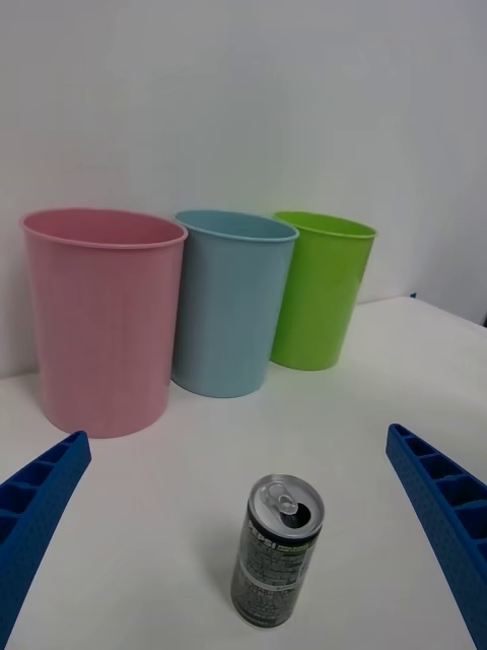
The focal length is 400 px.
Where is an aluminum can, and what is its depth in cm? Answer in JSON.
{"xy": [276, 554], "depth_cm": 25.7}
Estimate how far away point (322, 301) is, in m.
0.594
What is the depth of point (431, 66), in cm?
73.1
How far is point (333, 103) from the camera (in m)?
0.637
